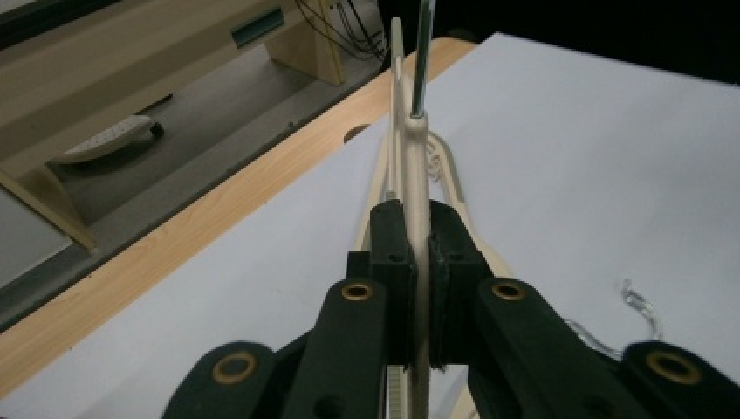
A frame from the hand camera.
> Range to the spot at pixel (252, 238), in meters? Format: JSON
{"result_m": 0.356}
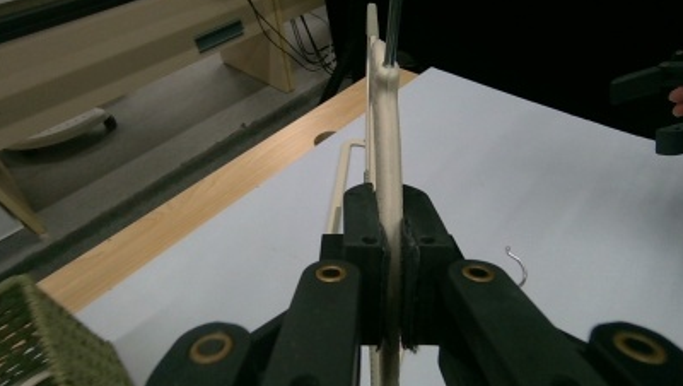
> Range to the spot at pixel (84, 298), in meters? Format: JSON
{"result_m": 0.410}
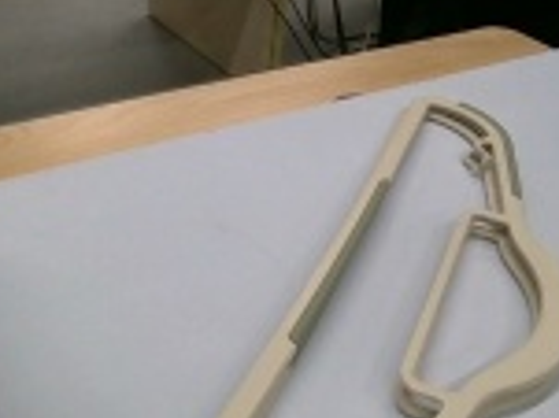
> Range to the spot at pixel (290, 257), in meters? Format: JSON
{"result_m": 0.420}
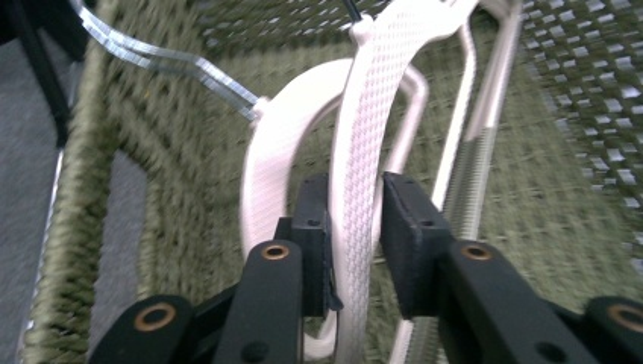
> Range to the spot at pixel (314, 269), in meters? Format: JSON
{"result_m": 0.077}
